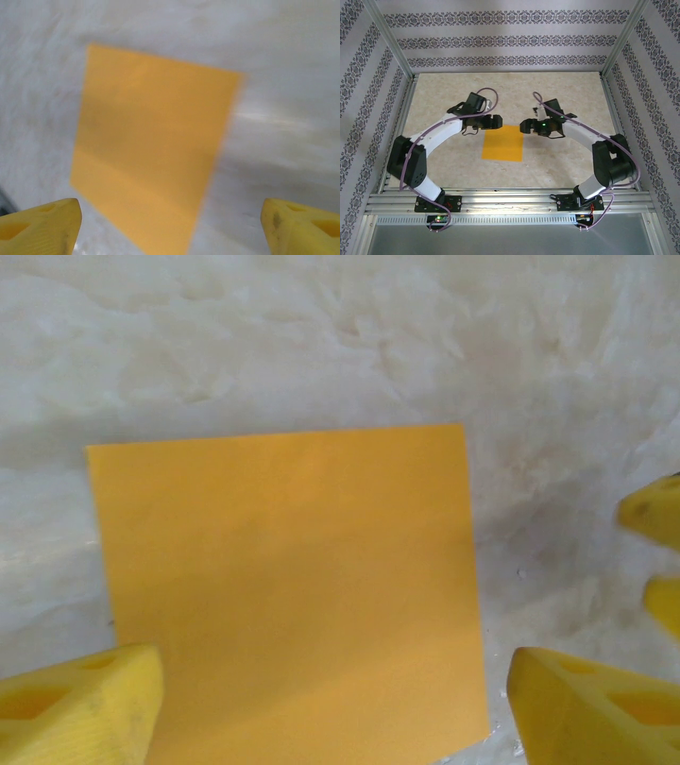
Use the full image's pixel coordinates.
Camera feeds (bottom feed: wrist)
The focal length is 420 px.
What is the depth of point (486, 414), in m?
0.255
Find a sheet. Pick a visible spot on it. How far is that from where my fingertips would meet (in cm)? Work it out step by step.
Where the fingertips would meet: pixel (336, 666), depth: about 9.4 cm
Sheet: pixel (288, 585), depth: about 20.6 cm
Ahead = object depth - fingertip depth = 20.6 - 9.4 = 11.2 cm
Right of the fingertips: about -2.3 cm
Down from the fingertips: about 0.1 cm
Distance = sqrt(ahead^2 + right^2 + down^2) = sqrt(11.2^2 + (-2.3)^2 + 0.1^2) = 11.4 cm
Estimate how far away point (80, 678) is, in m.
0.074
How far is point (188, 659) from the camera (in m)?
0.187
